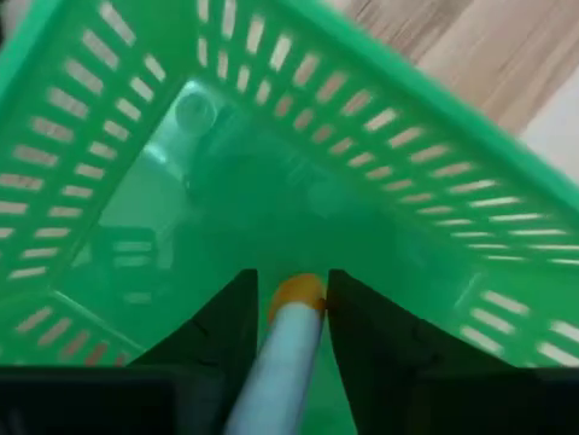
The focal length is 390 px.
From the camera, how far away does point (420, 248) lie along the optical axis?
0.457ft

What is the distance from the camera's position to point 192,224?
12.7 centimetres

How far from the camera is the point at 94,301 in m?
0.125

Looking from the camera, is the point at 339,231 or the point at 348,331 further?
the point at 339,231

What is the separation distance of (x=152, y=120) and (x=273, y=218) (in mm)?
50

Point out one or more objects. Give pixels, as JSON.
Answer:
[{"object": "yellow-tipped marker", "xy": [286, 332]}]

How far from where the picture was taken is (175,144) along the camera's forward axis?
125mm

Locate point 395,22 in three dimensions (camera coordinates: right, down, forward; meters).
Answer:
(0.035, -0.065, 0.134)

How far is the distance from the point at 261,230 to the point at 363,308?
0.187 ft

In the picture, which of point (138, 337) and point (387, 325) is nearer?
point (387, 325)

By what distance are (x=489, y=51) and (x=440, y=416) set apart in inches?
5.05

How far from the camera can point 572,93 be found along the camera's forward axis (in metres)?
0.145

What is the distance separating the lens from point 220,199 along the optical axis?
128 mm

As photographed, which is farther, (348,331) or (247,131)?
(247,131)

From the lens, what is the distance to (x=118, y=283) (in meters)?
0.125

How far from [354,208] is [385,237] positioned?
15 mm

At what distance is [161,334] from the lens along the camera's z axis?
128 mm

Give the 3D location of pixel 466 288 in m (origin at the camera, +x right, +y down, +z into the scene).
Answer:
(0.062, 0.025, 0.143)
